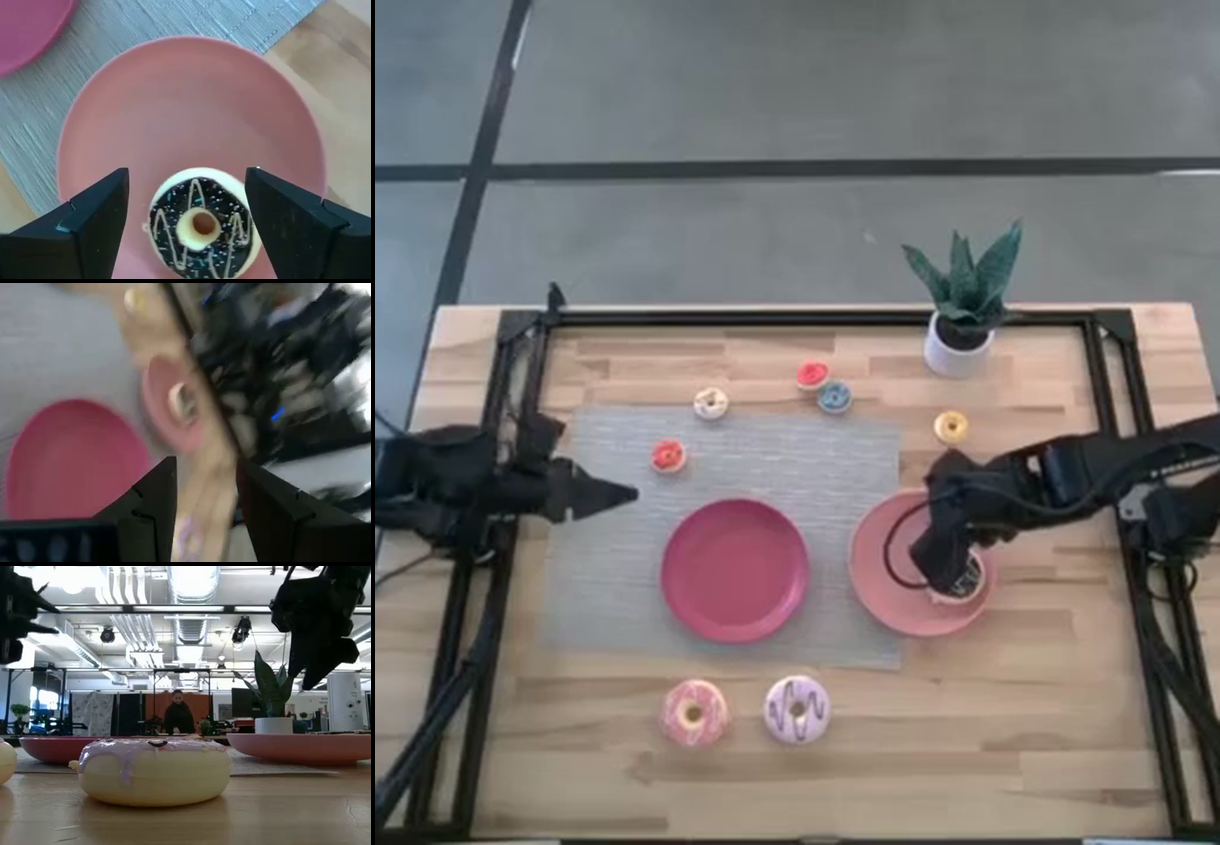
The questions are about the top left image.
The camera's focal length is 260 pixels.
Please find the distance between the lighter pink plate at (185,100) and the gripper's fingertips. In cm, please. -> 11.1 centimeters
